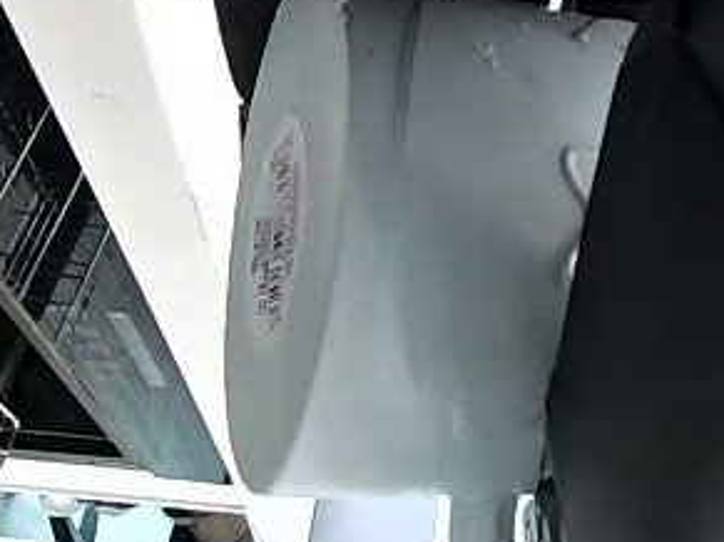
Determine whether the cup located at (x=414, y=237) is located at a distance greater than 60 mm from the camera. Yep.
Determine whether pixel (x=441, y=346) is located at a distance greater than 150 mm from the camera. Nope.
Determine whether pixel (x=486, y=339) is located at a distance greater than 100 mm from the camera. Nope.
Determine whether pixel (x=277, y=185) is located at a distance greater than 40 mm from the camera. Yep.
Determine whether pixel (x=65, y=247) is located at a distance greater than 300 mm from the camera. Yep.
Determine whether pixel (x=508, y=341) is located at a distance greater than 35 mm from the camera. Yep.
